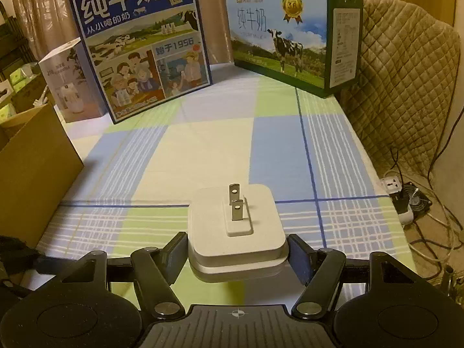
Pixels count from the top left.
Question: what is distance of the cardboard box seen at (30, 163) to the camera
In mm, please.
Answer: 237 mm

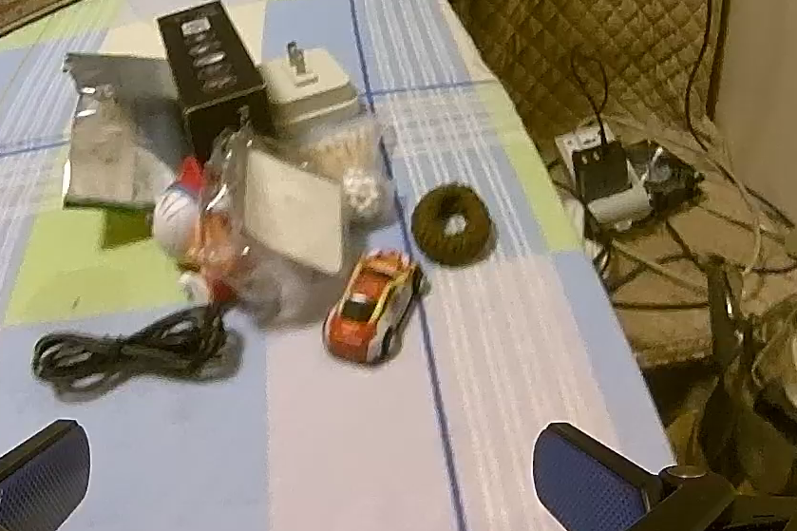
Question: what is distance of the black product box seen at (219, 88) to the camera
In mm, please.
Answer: 358 mm

